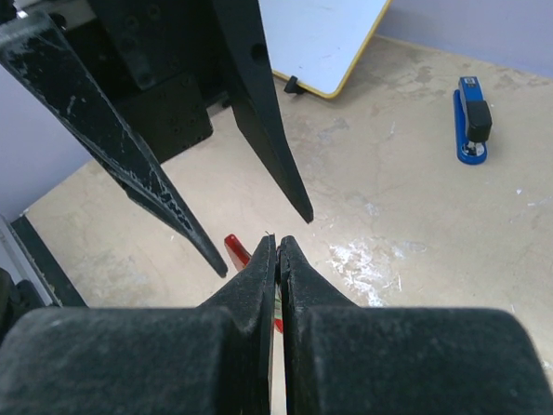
**How far into the scene is the spot at pixel [453, 89], counting from the camera?
A. 37.3 cm B. 58.3 cm**
B. 58.3 cm

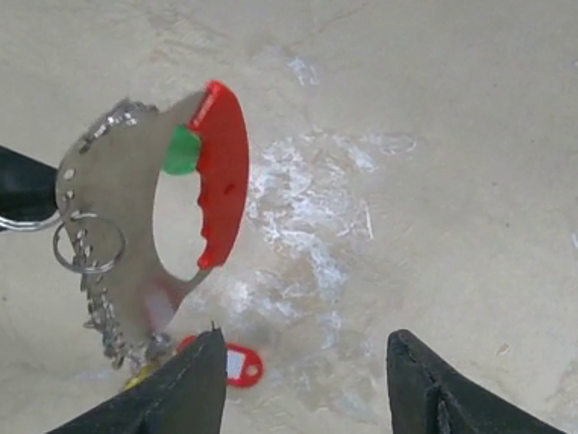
**How far into the scene is the spot at pixel [205, 348], counting from the camera?
A. 6.4 cm B. 26.3 cm C. 12.9 cm D. 3.1 cm**
C. 12.9 cm

